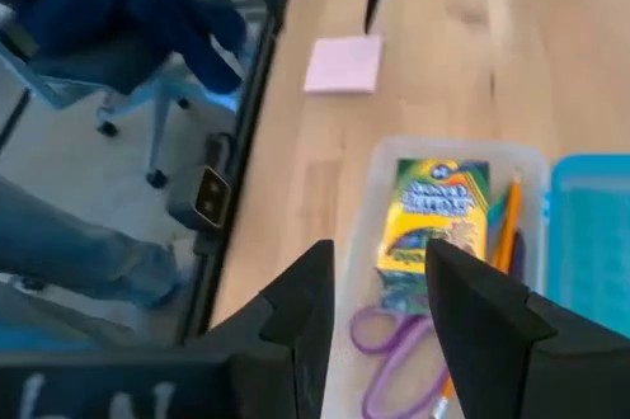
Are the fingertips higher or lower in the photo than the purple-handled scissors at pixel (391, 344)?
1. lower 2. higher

2.

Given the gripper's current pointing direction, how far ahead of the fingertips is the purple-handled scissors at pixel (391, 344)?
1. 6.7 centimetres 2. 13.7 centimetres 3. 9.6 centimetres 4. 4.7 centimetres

2.

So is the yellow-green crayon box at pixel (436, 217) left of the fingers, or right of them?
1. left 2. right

2.

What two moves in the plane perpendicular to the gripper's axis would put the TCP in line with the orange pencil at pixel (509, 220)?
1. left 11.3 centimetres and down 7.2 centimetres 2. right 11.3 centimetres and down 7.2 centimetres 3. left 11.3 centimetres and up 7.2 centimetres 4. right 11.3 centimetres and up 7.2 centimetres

2.

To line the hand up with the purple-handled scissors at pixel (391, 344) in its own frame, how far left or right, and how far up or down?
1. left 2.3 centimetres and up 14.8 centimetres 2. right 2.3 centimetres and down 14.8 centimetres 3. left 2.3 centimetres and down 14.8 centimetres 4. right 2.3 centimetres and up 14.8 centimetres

2.

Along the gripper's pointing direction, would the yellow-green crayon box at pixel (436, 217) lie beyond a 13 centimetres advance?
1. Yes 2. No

1.

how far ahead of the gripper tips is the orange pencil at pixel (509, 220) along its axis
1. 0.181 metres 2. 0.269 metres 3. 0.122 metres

1.

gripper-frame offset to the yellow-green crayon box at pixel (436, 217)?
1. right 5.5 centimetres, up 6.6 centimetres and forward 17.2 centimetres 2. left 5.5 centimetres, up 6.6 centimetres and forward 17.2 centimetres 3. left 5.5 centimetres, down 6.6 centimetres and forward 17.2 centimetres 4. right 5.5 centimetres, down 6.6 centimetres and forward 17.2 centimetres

4.

